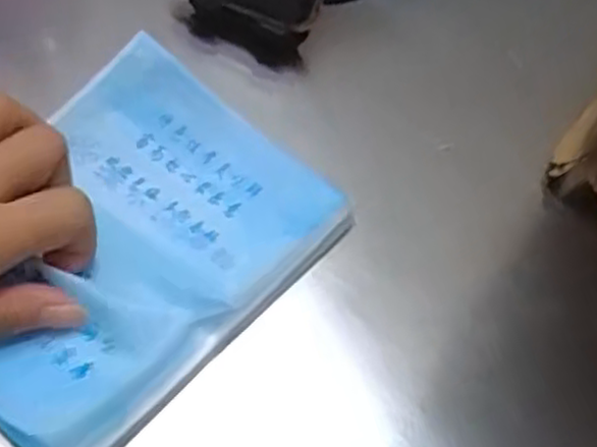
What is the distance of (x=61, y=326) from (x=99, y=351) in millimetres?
17

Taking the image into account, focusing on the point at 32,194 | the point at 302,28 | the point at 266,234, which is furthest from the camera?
the point at 302,28

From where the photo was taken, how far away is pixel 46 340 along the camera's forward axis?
27.6cm

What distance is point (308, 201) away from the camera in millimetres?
318

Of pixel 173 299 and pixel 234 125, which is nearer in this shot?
pixel 173 299

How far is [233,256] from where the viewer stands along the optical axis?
305 millimetres

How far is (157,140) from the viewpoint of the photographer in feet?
1.099

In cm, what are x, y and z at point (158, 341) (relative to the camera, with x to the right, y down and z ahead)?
(-5.1, 4.3, 27.5)

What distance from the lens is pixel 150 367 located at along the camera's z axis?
0.884 feet

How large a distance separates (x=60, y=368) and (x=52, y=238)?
4.7 cm

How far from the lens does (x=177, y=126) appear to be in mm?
339

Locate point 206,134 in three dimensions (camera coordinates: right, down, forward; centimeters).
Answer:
(-4.1, -3.9, 33.9)

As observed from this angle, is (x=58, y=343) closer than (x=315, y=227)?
Yes

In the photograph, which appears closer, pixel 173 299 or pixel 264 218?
pixel 173 299

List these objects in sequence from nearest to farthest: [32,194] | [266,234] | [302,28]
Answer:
[32,194], [266,234], [302,28]

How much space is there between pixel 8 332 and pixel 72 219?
47mm

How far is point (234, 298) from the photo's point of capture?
292 millimetres

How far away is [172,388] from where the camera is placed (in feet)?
0.905

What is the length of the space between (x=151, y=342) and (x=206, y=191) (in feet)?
0.255

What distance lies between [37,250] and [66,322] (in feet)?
0.096

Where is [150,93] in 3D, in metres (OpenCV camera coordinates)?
(-0.065, -0.057, 0.336)

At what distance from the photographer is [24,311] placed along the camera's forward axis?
10.68 inches

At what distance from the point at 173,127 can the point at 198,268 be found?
73 millimetres
